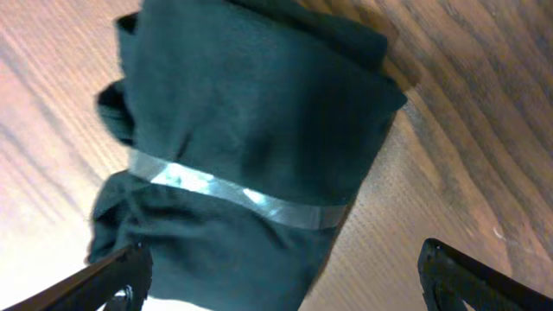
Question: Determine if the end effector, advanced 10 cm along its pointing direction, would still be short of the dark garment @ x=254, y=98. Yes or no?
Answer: no

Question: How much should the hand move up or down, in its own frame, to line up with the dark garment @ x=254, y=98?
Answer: 4.1 cm up

